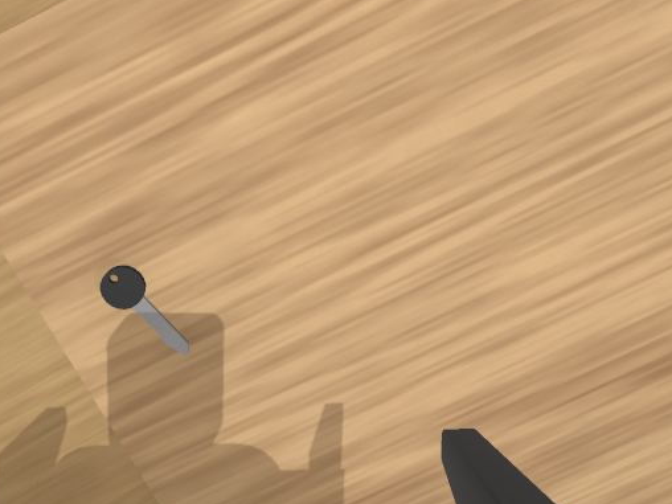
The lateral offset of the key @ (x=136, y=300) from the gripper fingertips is 4.7 cm left.
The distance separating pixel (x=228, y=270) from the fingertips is 13.9 cm.
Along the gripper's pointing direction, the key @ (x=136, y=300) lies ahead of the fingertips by 13.5 cm.
